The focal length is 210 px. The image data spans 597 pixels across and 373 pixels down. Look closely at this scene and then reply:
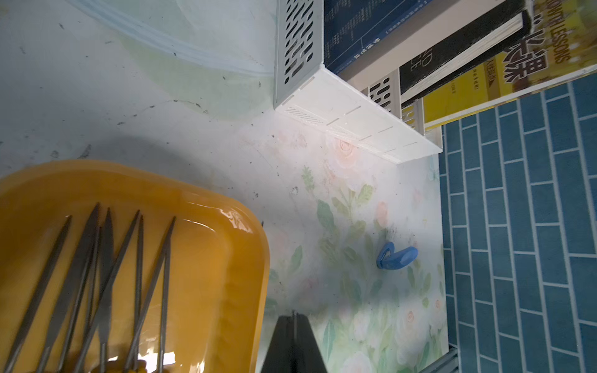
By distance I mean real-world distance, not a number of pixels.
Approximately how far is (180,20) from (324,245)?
30.9 centimetres

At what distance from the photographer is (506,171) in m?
0.573

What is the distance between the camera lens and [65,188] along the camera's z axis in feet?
0.457

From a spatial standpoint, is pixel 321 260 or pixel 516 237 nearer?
pixel 321 260

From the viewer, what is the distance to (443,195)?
68.3 centimetres

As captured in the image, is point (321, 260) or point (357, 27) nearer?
point (357, 27)

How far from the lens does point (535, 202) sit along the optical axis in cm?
52.4

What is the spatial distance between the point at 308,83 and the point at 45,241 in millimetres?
259

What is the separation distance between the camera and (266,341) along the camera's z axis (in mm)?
245

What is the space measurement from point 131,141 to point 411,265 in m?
0.553

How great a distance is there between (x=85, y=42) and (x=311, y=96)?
21.1 cm

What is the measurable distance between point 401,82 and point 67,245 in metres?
0.436

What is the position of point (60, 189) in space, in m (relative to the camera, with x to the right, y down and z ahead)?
(-0.152, -0.007, 0.137)

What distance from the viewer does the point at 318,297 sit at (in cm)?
30.1

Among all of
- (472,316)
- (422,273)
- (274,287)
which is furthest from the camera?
(472,316)

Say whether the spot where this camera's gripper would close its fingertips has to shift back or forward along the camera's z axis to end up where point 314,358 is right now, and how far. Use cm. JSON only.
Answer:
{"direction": "back", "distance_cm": 3.0}

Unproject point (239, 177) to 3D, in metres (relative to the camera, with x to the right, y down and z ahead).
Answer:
(-0.061, -0.025, 0.244)

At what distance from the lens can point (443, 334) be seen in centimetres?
56.9

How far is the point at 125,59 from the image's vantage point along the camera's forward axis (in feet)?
0.620

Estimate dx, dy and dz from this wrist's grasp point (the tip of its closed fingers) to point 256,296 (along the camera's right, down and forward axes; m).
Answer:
(-0.030, 0.026, 0.082)

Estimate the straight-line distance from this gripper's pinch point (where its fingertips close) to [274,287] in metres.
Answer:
0.171

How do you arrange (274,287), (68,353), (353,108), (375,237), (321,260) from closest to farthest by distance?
(68,353) → (274,287) → (353,108) → (321,260) → (375,237)

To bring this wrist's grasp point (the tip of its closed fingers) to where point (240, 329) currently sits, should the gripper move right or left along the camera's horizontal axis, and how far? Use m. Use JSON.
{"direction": "left", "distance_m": 0.045}

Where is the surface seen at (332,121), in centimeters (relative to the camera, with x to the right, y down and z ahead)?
(6.0, -10.8, 30.9)

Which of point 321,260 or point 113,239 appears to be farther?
point 321,260

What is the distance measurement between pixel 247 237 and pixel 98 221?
0.117 m

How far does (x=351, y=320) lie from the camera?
33.9 centimetres
